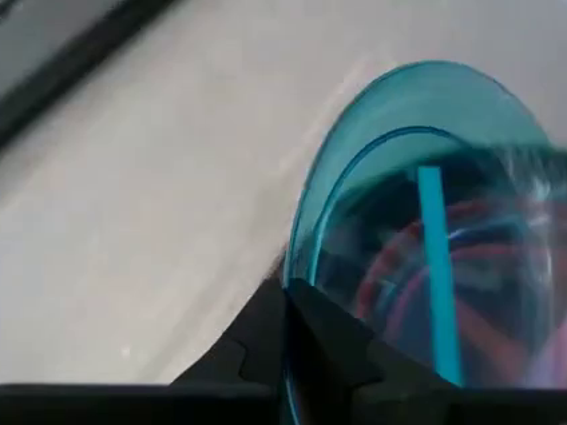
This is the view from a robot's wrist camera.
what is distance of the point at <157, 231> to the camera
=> Roughly 23.5 centimetres
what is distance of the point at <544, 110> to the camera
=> Roughly 30.5 centimetres
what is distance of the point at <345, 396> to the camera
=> Roughly 6.1 centimetres
